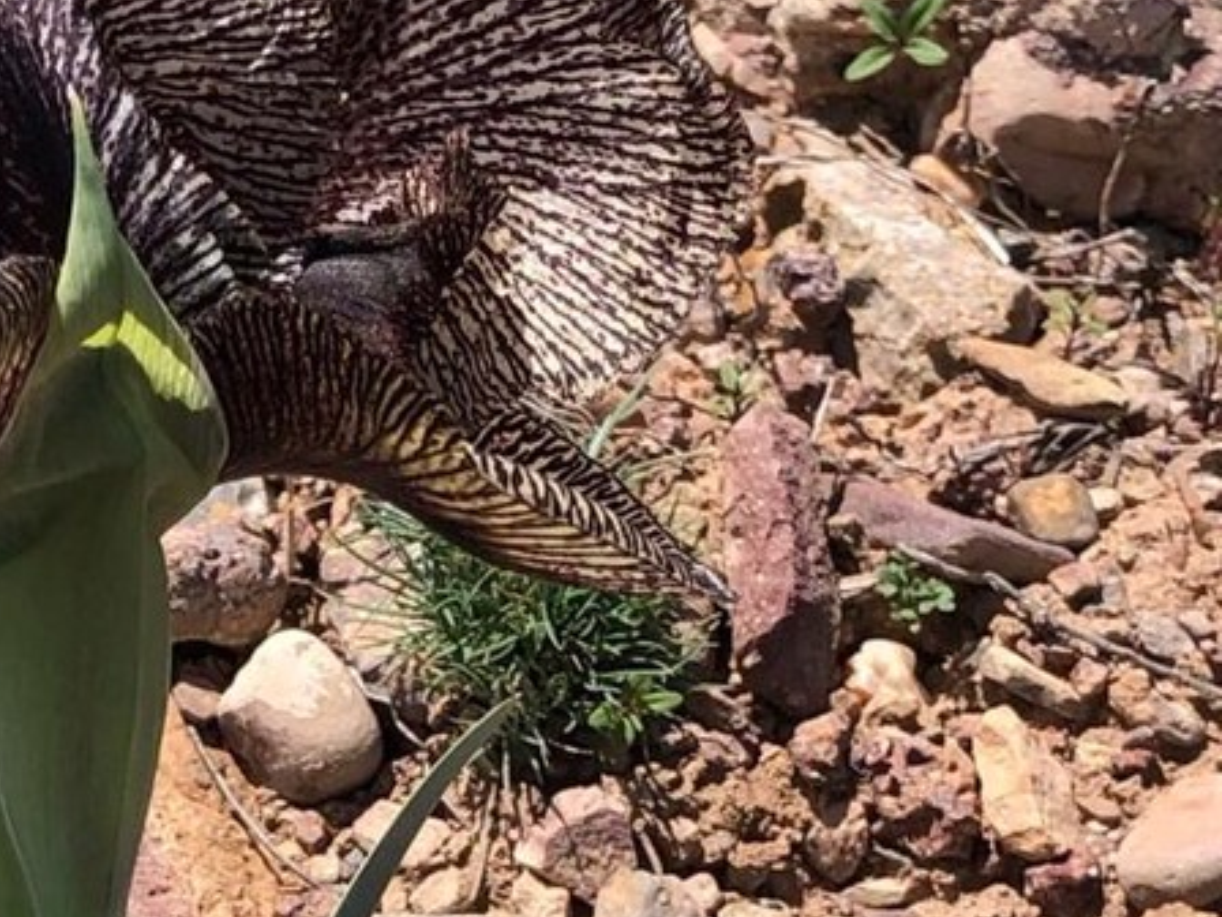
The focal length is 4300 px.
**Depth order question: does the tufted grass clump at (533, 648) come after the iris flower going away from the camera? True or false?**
true

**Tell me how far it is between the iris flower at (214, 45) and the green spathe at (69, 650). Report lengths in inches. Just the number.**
2.8

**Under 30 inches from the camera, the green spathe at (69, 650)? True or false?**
true

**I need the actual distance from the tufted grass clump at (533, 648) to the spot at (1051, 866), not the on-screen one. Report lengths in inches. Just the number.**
3.3

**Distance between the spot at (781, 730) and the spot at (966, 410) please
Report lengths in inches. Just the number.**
2.8

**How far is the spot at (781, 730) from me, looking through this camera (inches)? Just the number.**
26.3

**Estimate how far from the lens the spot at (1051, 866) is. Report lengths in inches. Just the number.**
25.4

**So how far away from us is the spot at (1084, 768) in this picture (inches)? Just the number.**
25.9

